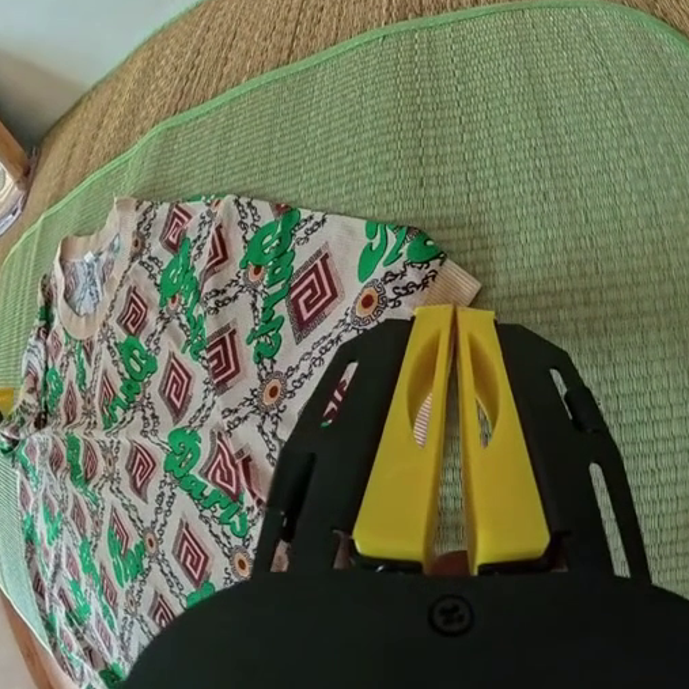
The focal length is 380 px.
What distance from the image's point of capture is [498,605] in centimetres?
4.4

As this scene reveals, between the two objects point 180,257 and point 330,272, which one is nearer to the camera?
point 330,272

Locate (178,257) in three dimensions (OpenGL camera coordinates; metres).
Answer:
(-0.131, 0.064, -0.285)

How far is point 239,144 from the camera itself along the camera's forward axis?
0.279 metres

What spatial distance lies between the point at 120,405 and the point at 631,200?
381mm

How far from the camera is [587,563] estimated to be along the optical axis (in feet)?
0.160

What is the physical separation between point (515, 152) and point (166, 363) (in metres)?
0.269

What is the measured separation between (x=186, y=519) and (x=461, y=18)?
0.403 m

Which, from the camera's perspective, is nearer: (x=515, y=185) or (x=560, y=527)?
(x=560, y=527)

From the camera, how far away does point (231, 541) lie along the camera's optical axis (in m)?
0.227

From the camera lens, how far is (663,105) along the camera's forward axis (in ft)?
0.437

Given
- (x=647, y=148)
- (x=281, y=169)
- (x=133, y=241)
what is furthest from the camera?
(x=133, y=241)

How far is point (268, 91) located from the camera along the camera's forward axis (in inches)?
10.93

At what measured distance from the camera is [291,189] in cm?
24.1

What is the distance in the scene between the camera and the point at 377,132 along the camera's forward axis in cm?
21.6

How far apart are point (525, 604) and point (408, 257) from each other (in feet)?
0.540

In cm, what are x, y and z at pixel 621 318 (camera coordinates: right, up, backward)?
(12.2, 1.1, -13.8)

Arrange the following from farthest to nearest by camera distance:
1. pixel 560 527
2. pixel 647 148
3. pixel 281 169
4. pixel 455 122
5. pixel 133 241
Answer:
pixel 133 241 > pixel 281 169 > pixel 455 122 > pixel 647 148 > pixel 560 527

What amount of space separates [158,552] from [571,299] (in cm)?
33.0

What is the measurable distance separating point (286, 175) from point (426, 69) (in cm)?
11.8

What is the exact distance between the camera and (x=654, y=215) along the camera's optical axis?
0.134 meters

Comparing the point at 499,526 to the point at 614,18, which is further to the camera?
the point at 614,18

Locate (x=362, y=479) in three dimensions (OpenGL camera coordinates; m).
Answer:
(0.003, -0.026, -0.072)
